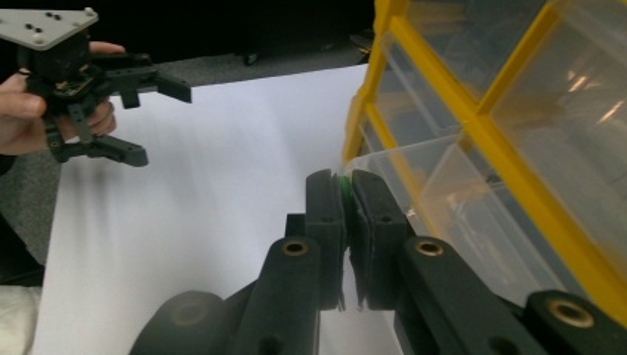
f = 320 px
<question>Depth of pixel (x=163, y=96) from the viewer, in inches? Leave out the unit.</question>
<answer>19.2</answer>
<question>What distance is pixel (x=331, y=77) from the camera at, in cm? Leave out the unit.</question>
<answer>55.0</answer>
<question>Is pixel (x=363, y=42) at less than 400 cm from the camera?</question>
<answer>Yes</answer>
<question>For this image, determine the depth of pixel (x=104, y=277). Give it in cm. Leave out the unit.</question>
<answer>32.9</answer>
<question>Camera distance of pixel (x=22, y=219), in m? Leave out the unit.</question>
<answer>1.080</answer>
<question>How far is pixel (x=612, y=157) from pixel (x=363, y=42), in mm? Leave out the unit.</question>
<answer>1838</answer>
